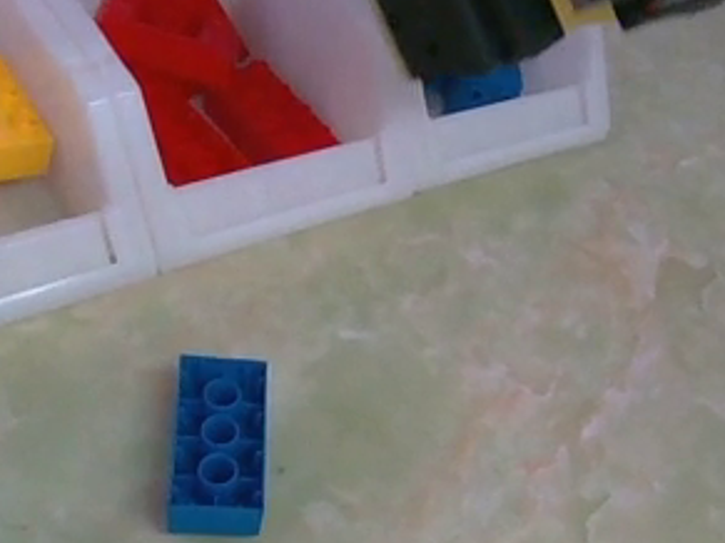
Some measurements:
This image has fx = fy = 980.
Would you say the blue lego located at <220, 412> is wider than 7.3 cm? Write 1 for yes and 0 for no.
0
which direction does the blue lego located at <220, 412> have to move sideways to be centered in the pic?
right
